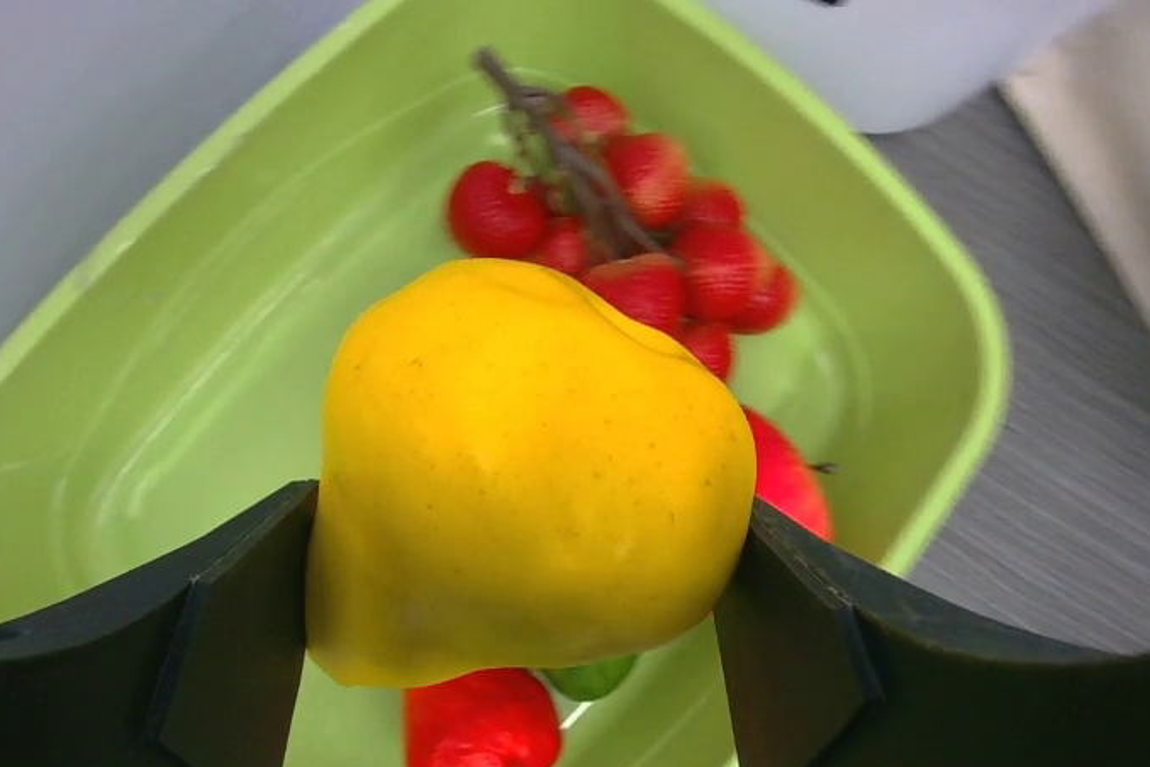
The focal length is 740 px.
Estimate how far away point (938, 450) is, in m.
0.267
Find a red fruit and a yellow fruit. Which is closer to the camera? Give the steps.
Red fruit: at (479, 720), depth ≈ 26.1 cm
Yellow fruit: at (540, 465), depth ≈ 9.8 cm
Compare the depths: 9.8 < 26.1
Closer: yellow fruit
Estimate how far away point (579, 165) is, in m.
0.251
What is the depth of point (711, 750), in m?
0.254
